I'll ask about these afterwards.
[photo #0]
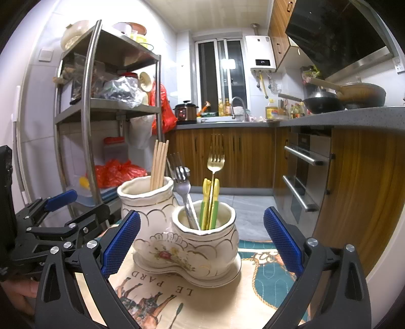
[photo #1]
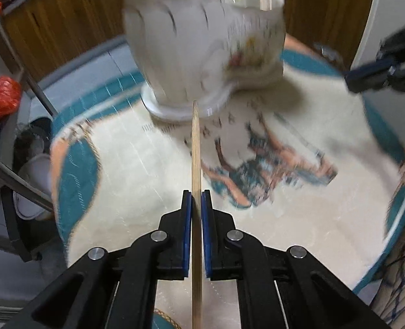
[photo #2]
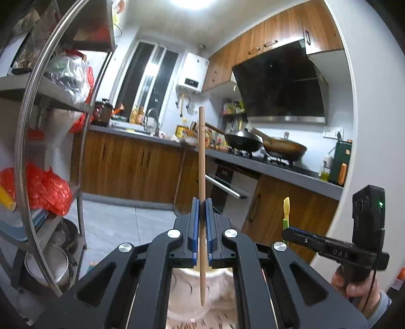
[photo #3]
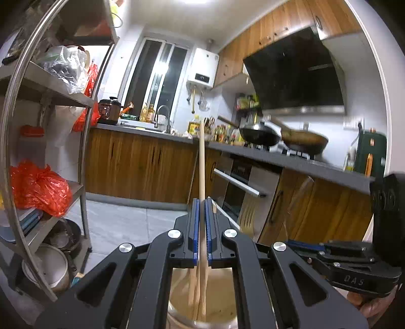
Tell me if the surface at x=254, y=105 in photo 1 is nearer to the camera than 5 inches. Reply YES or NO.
NO.
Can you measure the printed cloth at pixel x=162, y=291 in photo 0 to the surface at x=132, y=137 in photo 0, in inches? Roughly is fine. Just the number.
43
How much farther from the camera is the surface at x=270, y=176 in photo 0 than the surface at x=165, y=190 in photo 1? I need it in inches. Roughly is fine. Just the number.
54
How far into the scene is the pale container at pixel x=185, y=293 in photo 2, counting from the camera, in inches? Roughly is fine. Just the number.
6
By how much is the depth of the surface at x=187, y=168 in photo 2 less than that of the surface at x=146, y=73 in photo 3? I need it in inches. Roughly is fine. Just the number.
12
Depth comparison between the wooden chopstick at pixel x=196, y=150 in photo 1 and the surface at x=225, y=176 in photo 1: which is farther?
surface at x=225, y=176 in photo 1
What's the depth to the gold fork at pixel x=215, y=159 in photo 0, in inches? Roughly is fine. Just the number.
10
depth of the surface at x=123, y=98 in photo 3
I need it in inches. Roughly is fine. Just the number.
71
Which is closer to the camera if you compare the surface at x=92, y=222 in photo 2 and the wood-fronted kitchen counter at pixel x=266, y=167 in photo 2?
wood-fronted kitchen counter at pixel x=266, y=167 in photo 2
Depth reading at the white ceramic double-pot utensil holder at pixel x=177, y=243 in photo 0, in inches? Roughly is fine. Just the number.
7
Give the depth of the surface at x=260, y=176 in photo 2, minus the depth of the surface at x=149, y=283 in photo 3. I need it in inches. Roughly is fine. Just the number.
26
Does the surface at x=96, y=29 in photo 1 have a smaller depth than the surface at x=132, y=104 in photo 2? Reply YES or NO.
YES.
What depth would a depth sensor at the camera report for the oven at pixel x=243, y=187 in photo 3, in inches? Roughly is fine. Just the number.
30
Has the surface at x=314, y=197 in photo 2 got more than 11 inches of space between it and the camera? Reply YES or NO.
YES.
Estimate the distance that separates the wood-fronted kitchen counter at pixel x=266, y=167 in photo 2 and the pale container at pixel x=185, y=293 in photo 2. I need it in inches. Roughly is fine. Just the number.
24
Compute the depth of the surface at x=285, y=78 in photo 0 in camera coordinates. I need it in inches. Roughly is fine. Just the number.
61
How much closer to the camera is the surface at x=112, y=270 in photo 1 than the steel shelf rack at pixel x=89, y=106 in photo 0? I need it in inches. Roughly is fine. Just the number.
14
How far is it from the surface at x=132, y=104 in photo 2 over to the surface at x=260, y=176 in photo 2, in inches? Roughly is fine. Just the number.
77
